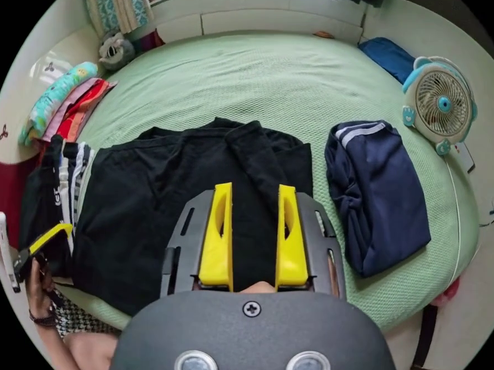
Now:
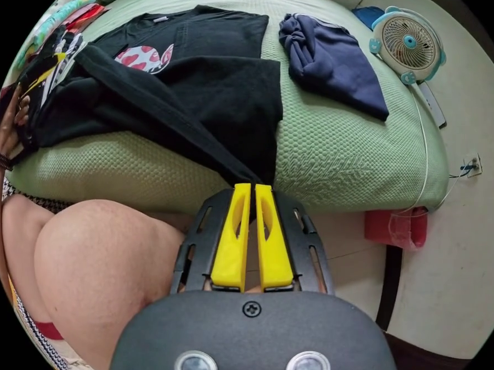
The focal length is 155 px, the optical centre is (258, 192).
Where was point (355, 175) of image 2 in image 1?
[391, 320]
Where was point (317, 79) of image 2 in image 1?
[373, 271]
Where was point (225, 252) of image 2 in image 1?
moved
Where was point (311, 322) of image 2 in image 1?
on the gripper
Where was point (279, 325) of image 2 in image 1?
on the gripper
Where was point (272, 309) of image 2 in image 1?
on the gripper
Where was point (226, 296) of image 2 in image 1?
on the gripper
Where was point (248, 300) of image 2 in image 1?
on the gripper
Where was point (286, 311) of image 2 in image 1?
on the gripper
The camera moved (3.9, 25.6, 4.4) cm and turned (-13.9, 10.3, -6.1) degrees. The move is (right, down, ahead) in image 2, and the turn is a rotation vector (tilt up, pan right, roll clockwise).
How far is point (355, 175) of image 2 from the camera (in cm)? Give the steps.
In image 1: (391, 320)
Lens distortion: too large to triangulate
Depth by eye: about 23.1 cm
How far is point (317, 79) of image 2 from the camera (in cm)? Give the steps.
In image 1: (373, 271)
Lens distortion: too large to triangulate
Depth by eye: about 18.9 cm
